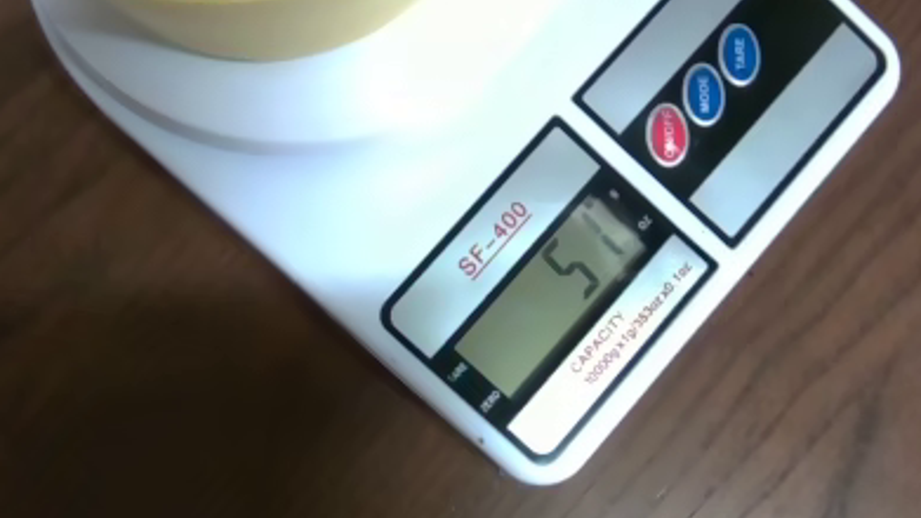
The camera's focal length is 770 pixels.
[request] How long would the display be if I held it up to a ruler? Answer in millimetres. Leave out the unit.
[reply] 51
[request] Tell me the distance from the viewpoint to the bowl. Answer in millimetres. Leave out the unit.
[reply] 151
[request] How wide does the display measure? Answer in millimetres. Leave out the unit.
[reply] 19
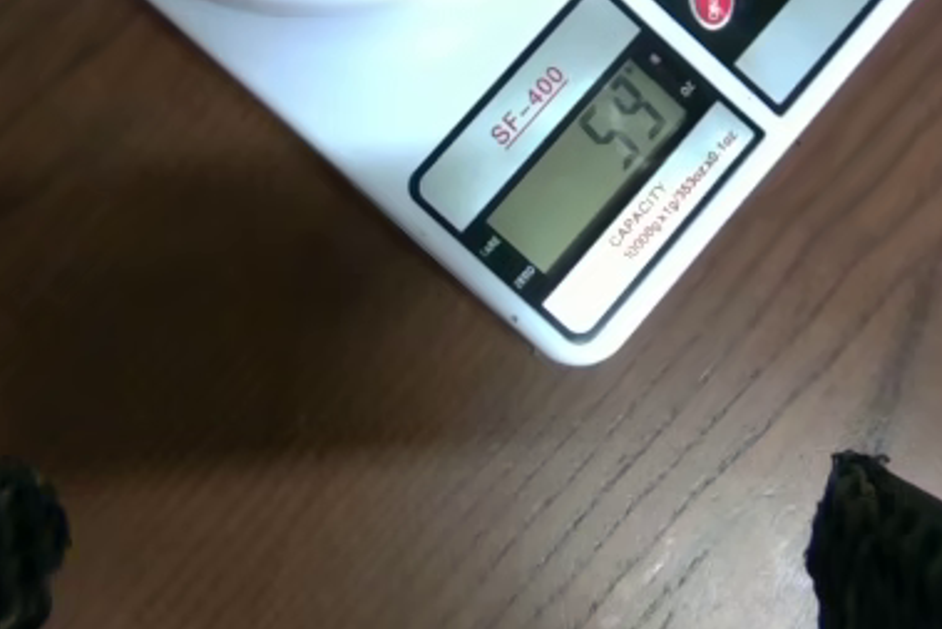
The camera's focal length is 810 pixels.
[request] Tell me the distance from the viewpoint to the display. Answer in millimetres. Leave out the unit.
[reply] 188
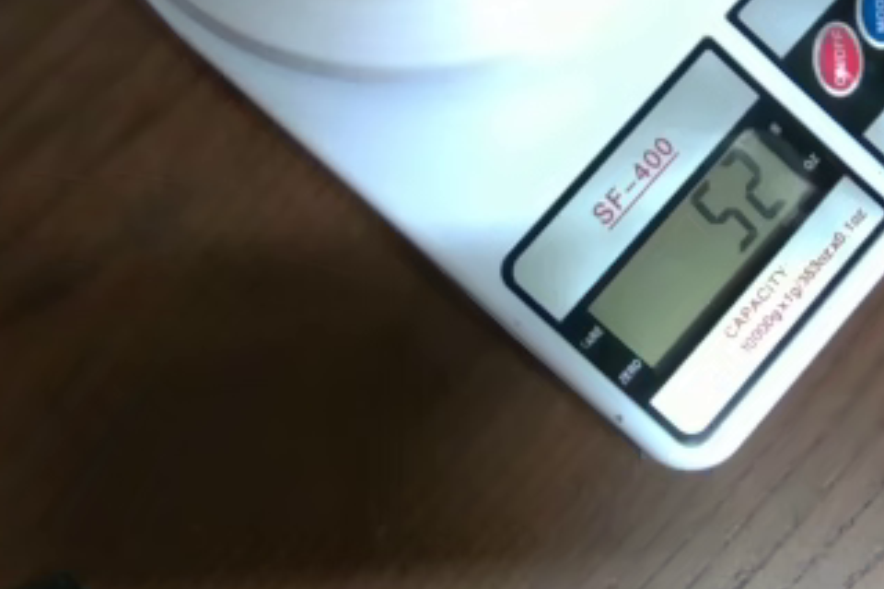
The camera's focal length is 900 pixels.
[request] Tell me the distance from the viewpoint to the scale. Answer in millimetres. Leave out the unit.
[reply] 187
